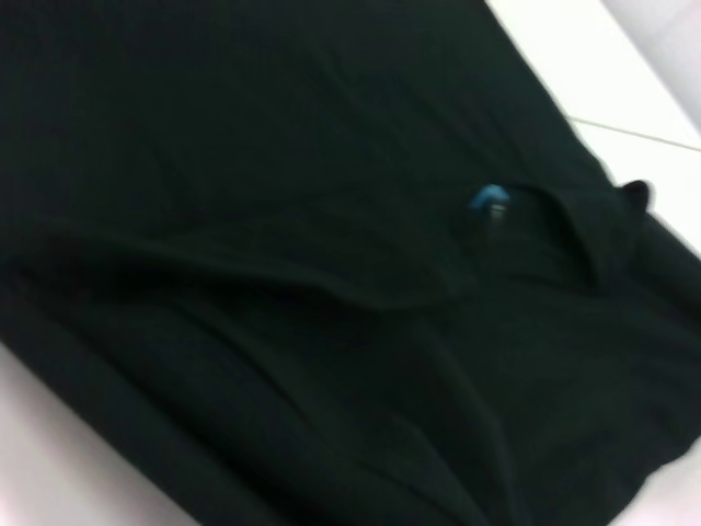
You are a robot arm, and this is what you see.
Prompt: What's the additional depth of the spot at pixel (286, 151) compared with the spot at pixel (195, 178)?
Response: 0.045 m

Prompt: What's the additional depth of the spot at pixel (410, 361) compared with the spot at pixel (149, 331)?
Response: 0.060 m

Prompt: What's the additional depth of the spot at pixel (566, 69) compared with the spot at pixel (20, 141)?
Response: 0.410 m

